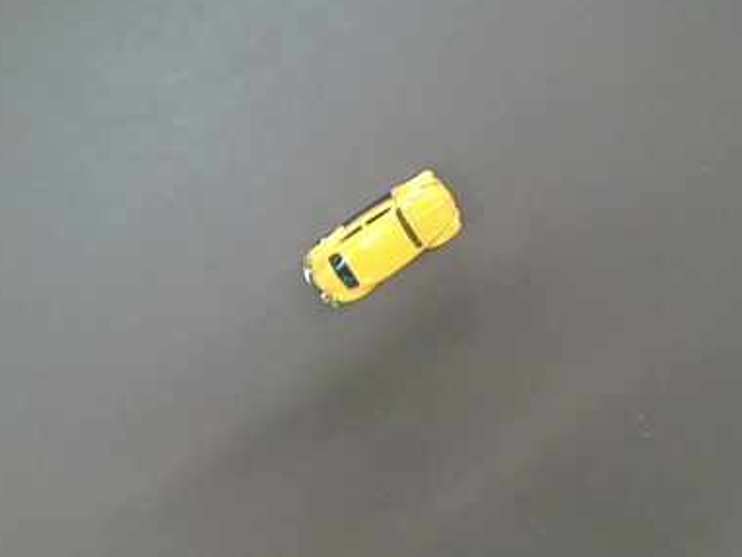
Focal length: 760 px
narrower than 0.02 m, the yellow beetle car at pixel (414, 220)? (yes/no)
No.

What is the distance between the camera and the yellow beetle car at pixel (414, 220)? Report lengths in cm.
The yellow beetle car at pixel (414, 220) has a depth from the camera of 48.6 cm.

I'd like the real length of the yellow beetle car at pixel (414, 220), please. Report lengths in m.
The longest side of the yellow beetle car at pixel (414, 220) is approximately 0.109 m.

